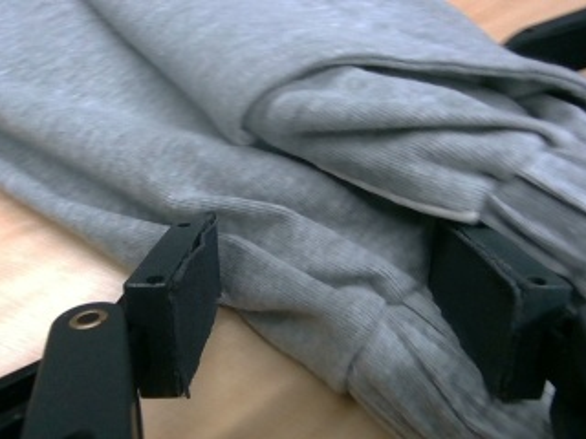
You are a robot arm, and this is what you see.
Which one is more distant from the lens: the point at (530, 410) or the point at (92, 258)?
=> The point at (92, 258)
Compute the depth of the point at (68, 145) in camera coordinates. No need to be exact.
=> 0.11 m
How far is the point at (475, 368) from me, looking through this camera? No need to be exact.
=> 0.08 m
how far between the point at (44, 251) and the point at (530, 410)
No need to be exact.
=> 0.12 m
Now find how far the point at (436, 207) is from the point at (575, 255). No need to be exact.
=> 0.03 m
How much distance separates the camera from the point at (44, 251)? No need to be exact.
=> 0.11 m
